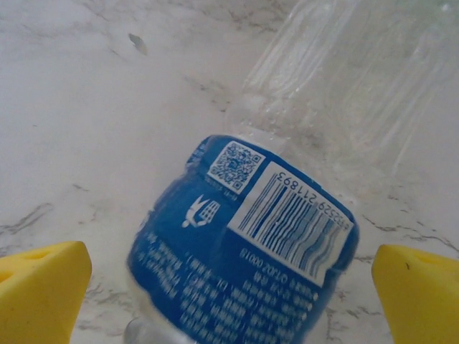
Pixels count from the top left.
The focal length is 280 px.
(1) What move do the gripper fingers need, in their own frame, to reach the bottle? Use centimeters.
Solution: 0.3 cm to the right, 2.5 cm up and 2.1 cm back.
